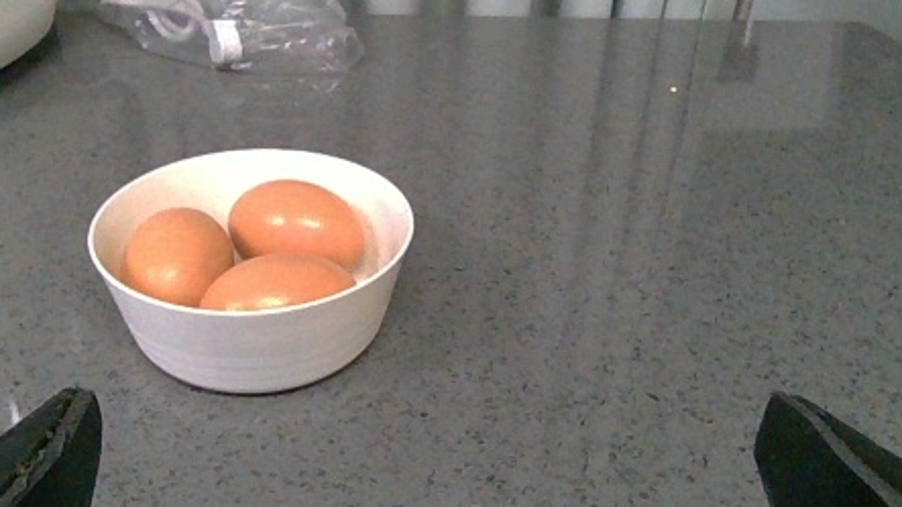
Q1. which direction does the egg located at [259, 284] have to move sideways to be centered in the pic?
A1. Right

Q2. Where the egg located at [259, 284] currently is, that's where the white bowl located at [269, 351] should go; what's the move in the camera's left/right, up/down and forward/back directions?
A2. 0.4 cm to the left; 2.1 cm up; 0.7 cm forward

